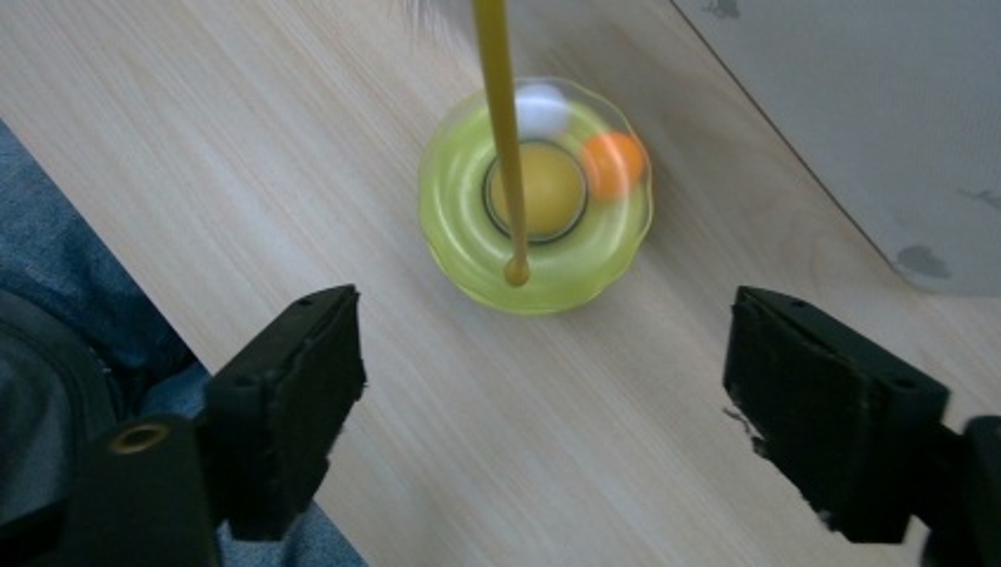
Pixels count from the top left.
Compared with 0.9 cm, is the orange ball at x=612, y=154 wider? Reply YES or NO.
YES.
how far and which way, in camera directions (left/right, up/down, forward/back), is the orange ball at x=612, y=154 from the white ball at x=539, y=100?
Right by 2.5 cm; down by 1.9 cm; back by 0.0 cm.
